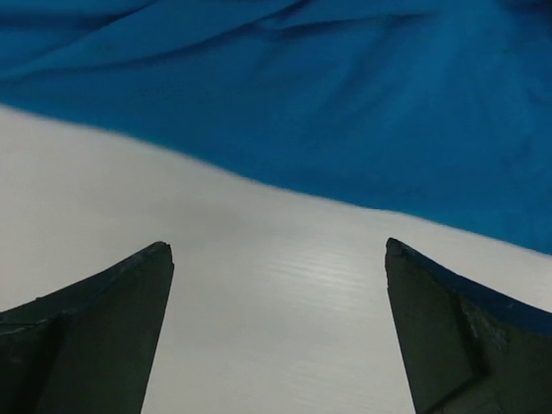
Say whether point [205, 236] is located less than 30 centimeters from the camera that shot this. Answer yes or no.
yes
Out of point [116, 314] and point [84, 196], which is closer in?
point [116, 314]
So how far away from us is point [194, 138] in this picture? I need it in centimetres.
21.7 centimeters
